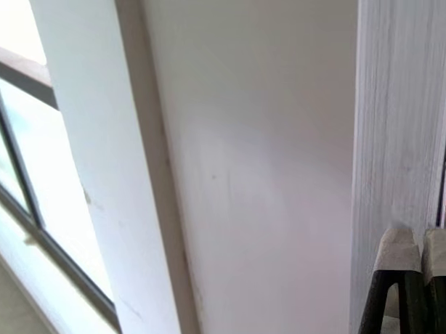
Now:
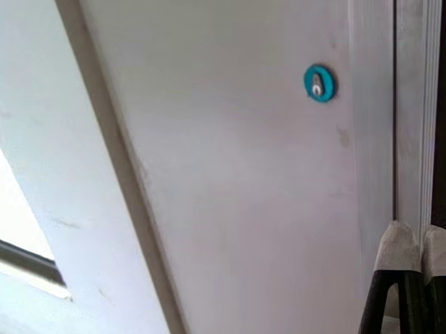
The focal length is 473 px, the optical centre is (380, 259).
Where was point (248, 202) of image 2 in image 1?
out of view
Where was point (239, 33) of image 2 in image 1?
[295, 219]
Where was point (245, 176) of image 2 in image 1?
out of view
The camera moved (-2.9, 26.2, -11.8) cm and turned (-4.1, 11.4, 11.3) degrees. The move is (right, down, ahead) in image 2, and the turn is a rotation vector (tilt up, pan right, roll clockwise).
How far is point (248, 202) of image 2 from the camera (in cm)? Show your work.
Same point in image 1: out of view, so can't triangulate
Depth by eye ≈ 83.2 cm
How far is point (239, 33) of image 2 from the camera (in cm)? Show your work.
Same point in image 1: (295, 219)
Lens distortion: small
Corrected for the turn = (295, 219) rotated by (4.1, -11.4, -11.3) degrees = (182, 210)
Disparity in y = 210 - 33 = 177 px
Pixels from centre = 210 - 259 = -49 px
Depth = (focal length · move down - pixels from centre · move ahead) / disparity = (473 · 26.2 - (-49) · (-11.8)) / 177 = (12392.6 - 578.2) / 177 = 11814.4 / 177 = 66.7 cm
